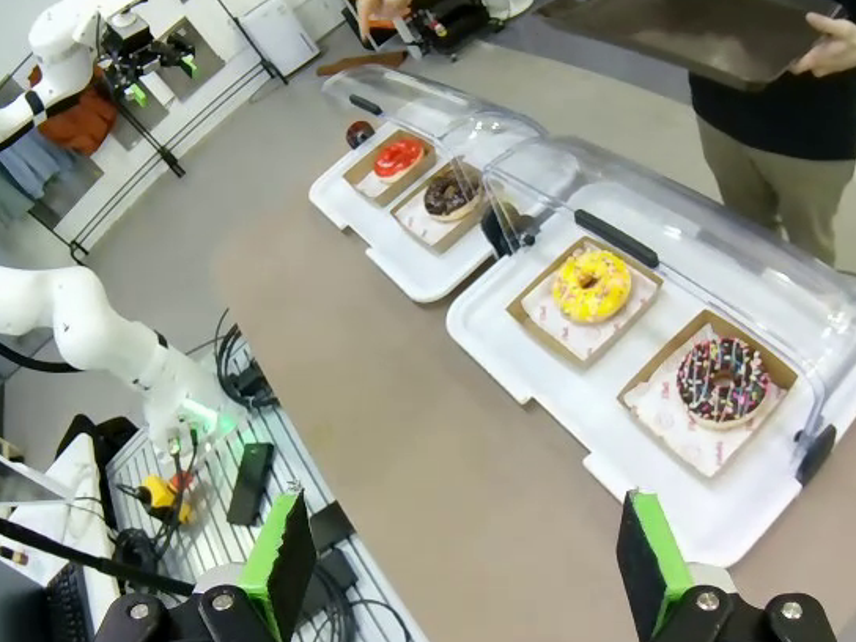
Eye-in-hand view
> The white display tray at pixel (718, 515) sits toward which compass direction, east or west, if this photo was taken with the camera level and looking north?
east
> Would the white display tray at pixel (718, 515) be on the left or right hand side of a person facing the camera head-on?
left
